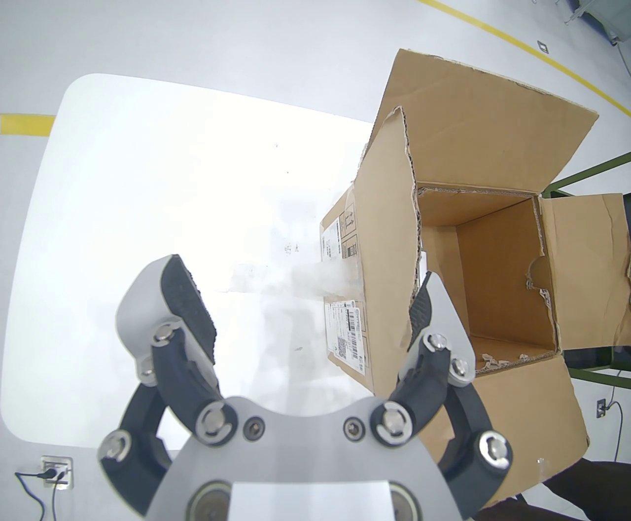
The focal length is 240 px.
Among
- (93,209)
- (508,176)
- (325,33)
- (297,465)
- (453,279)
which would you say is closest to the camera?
(297,465)

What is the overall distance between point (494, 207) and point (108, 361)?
63.8 cm

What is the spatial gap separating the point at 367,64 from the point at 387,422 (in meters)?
1.70

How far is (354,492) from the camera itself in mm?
47

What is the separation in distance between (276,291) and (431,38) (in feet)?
6.67

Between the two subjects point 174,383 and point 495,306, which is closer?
point 174,383

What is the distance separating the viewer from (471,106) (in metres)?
0.22

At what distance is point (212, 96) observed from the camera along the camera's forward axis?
0.41 metres

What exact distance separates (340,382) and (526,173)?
409 mm

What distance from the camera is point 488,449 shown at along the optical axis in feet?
0.20

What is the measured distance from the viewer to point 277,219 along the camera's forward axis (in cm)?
40.5

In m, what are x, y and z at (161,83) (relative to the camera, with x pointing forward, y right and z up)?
(0.392, -0.257, 0.316)

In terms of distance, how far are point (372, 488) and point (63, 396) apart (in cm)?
45.6

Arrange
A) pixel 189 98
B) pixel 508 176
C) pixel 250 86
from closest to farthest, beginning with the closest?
pixel 508 176 → pixel 189 98 → pixel 250 86

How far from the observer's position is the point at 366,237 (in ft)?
0.76

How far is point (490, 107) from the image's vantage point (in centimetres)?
22.4

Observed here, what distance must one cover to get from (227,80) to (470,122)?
120.7 centimetres

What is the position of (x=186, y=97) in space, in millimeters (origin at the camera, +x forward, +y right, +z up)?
(397, -212, 289)

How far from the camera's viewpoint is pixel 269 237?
1.306 ft

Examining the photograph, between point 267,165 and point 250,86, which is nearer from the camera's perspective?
point 267,165

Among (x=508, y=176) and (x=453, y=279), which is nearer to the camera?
(x=508, y=176)

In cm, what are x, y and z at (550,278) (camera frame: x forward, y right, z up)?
(32.5, 36.1, -2.3)

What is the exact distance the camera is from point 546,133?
24.9 centimetres
